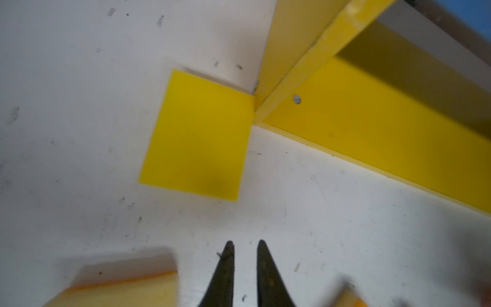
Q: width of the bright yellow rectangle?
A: 7.0 cm
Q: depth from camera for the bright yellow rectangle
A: 13.2 cm
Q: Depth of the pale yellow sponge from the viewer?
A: 10.8 cm
